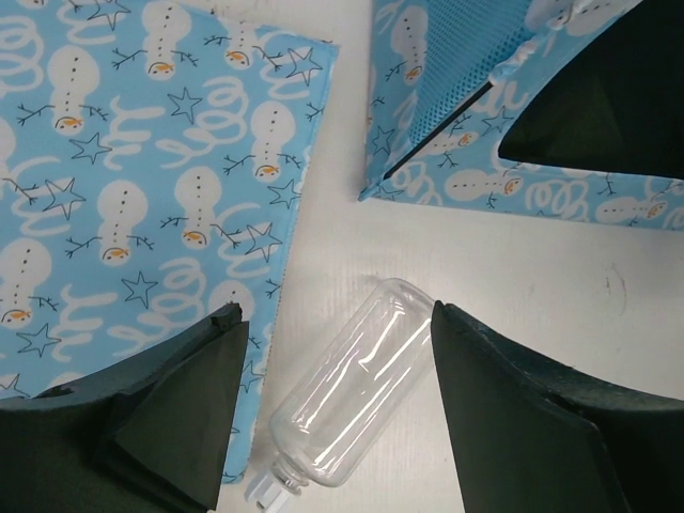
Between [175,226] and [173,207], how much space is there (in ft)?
0.045

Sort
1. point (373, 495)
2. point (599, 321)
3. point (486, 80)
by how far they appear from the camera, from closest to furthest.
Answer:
point (486, 80), point (373, 495), point (599, 321)

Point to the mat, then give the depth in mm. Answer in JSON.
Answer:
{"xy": [138, 204], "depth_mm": 311}

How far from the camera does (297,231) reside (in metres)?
0.334

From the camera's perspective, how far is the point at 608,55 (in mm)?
364

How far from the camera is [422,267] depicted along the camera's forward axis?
1.146 feet

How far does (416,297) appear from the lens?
1.138 feet

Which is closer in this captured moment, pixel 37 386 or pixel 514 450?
pixel 514 450

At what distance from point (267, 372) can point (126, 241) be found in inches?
5.69

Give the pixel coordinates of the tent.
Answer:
(534, 107)

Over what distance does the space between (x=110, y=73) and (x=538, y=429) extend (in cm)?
35.3

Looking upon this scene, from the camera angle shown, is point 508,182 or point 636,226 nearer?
point 508,182

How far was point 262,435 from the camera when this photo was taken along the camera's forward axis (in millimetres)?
323

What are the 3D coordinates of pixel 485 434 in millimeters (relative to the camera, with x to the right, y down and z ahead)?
(34, 38, 96)

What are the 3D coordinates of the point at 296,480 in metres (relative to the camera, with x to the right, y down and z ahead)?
(-0.031, 0.154, 0.308)

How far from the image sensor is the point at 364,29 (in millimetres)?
349

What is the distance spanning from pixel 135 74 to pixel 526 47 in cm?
26.7

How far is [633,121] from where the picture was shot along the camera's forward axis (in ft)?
1.193

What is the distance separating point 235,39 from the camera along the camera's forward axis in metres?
0.318
